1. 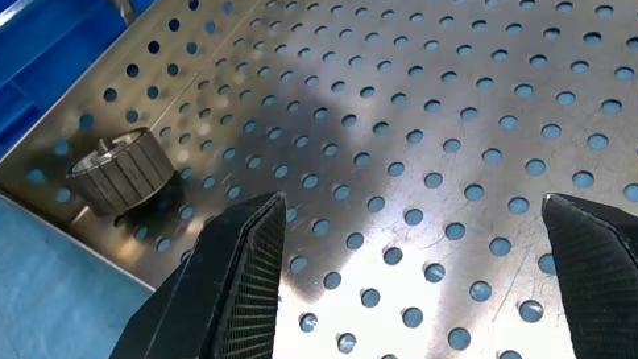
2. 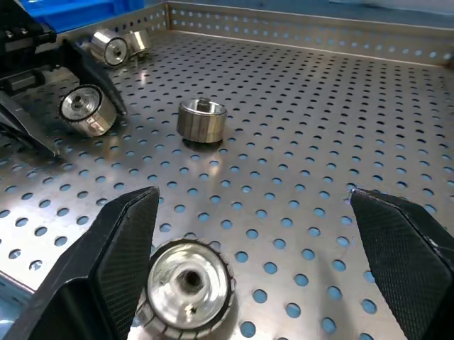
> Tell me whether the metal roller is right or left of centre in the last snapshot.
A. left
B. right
A. left
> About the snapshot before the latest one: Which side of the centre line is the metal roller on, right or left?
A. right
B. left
B. left
